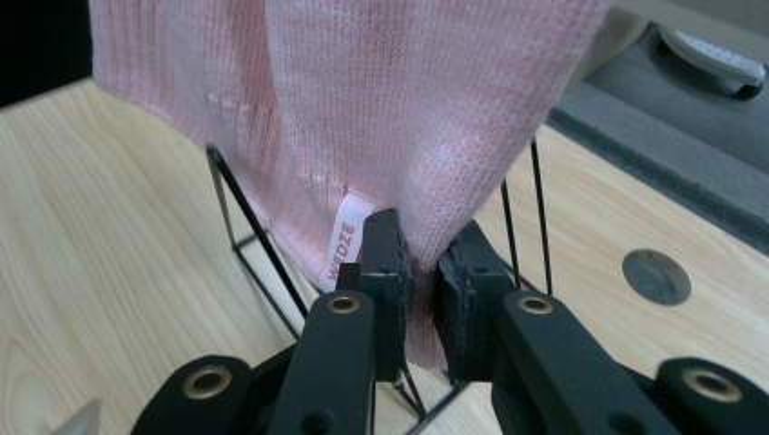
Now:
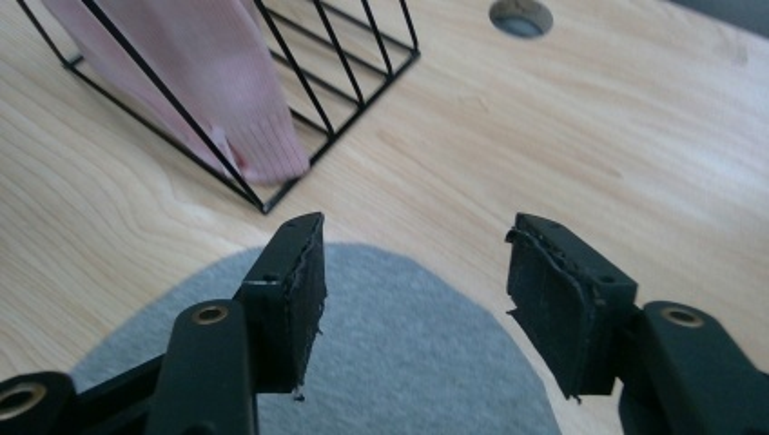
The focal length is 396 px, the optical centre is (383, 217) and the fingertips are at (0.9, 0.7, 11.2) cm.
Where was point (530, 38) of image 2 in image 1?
[665, 305]
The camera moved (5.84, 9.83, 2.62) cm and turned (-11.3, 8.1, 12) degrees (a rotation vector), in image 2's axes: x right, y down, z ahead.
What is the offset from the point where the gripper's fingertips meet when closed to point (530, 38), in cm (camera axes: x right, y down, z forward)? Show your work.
In image 1: (665, 305)
Lens distortion: small
Corrected for the turn = (665, 305) rotated by (11.3, -8.1, -12) degrees = (589, 173)
Shift in y = 173 - 38 = 135 px
Pixels from centre = 173 - 217 = -44 px
Depth = (focal length * move down - pixels from centre * move ahead) / shift = (396 * 9.83 - (-44) * 2.62) / 135 = (3892.68 - (-115.28)) / 135 = 4007.96 / 135 = 29.7 cm
Right of the camera ≈ 11.1 cm
Down from the camera ≈ -13.5 cm
From the fingertips = (right, down, depth) - fingertips = (11.1, -13.5, 29.7) - (0.9, 0.7, 11.2) = (10.2, -14.2, 18.5) cm
Between the fingers? no
